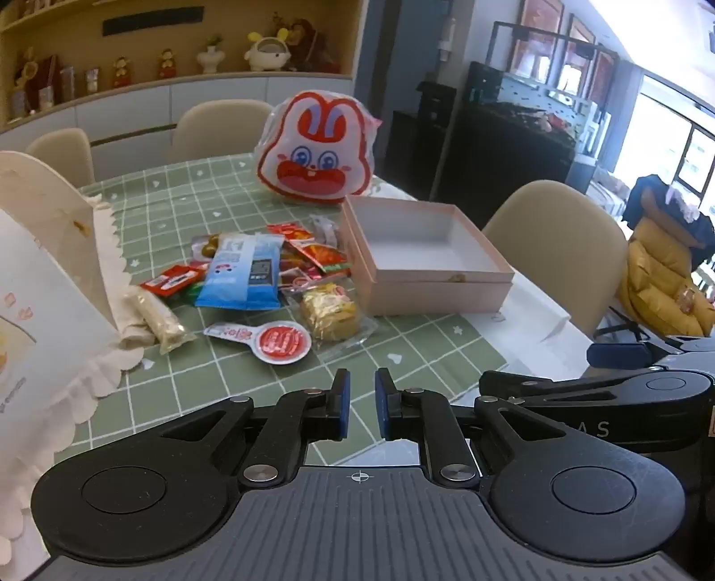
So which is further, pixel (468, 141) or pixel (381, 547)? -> pixel (468, 141)
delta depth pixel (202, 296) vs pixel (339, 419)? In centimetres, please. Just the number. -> 24.4
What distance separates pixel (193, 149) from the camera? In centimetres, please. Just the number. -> 92.6
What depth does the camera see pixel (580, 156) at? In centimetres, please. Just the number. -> 159.2
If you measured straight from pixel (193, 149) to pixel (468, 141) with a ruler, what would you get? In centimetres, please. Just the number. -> 194.4
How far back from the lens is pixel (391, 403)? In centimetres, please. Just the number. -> 10.1
